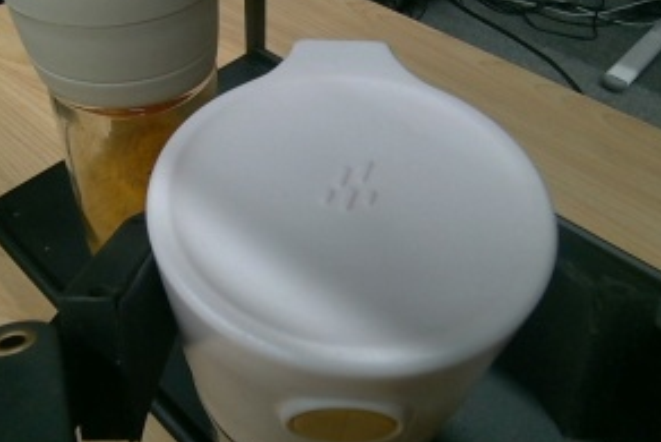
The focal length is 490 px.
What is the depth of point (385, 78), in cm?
8.5
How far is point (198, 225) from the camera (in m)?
0.067
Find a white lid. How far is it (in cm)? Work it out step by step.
Position in the image: (352, 209)
Edge pixels: (196, 114), (509, 335)
Size in pixels = sqrt((509 - 196)^2 + (335 - 114)^2) = 383 px
Physical size ≈ 5.5 cm
Distance from the camera = focal length * physical size / size in pixels = 490 * 5.5 / 383 = 7.0 cm
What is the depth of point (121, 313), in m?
0.067
